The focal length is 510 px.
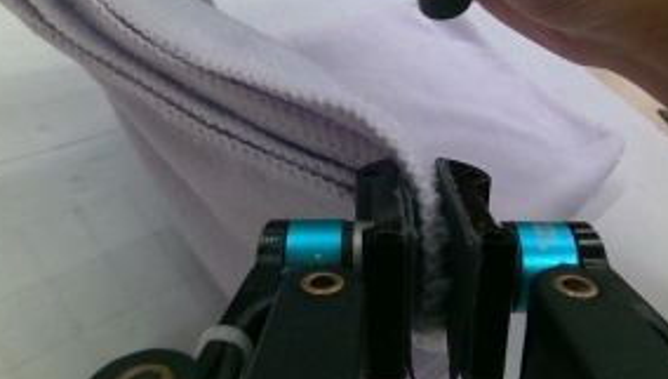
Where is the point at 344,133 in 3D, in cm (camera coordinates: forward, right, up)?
(10.8, 0.2, 1.2)

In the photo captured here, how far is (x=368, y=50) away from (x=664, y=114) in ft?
1.05

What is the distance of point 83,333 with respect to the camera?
17.6cm

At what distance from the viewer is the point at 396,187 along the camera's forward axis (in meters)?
0.09

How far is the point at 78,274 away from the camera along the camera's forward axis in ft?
0.62

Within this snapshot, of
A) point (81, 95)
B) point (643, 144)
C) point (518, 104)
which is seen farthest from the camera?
point (643, 144)

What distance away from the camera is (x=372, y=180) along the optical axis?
0.09 metres

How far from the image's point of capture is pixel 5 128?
21.7cm

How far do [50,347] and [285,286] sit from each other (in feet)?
0.45

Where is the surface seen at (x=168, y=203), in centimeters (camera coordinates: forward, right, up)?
(21.6, -6.8, -0.6)

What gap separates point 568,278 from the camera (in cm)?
7.1

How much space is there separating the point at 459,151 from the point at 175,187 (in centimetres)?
16.5

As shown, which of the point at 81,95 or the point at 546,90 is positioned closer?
the point at 81,95

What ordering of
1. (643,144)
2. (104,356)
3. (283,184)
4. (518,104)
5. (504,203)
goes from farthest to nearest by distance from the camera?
(643,144) → (518,104) → (504,203) → (104,356) → (283,184)

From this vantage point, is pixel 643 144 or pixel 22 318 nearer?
pixel 22 318

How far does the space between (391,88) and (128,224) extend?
7.08 inches

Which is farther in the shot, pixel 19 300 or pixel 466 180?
pixel 19 300

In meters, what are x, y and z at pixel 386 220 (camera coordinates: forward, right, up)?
(0.081, 0.009, -0.005)

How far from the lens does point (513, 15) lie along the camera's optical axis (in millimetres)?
189

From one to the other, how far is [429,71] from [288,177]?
0.24m

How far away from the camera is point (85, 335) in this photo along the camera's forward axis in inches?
6.91

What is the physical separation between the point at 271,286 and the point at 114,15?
84mm

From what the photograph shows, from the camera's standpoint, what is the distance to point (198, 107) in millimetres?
126
